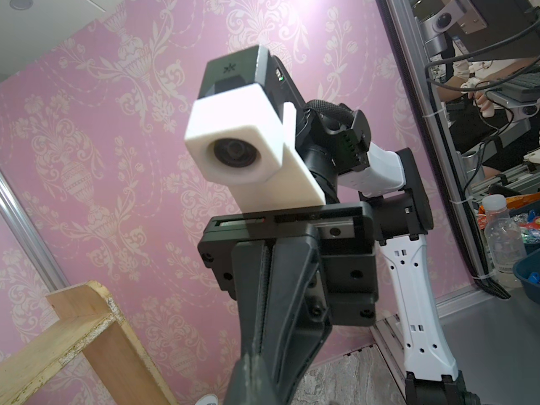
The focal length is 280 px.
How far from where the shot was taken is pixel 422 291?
437 mm

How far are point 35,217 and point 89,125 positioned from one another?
11.29 inches

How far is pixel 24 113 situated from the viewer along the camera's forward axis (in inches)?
25.82

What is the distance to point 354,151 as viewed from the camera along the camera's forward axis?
261 mm

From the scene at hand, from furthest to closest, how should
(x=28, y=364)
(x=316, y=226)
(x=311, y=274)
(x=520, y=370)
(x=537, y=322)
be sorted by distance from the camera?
(x=537, y=322) > (x=520, y=370) > (x=28, y=364) > (x=316, y=226) > (x=311, y=274)

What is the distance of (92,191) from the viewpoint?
27.51 inches

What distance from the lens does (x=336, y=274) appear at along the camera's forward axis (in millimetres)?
164

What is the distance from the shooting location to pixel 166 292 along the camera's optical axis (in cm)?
75.8

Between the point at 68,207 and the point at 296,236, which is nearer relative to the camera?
the point at 296,236

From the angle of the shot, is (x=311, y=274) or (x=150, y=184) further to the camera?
(x=150, y=184)

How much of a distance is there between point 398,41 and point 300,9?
21.2cm

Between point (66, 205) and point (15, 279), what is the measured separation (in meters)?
0.199

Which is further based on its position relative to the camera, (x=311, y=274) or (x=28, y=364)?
(x=28, y=364)

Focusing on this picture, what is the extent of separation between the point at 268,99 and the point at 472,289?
826 mm

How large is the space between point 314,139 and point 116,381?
0.555 meters

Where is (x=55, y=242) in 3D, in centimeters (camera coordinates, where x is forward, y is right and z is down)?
(72.5, -58.2, 10.1)

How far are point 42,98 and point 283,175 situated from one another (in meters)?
0.782

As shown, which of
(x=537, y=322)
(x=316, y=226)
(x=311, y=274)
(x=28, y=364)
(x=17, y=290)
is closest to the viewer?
(x=311, y=274)

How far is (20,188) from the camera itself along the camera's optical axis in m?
0.694

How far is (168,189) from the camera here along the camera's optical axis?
2.292 feet

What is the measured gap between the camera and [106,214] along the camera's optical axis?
0.712 meters

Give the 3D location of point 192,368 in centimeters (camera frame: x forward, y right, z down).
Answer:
(80.5, -22.9, 45.6)

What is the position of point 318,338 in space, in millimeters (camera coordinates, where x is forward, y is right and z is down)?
(156, 26, 70)
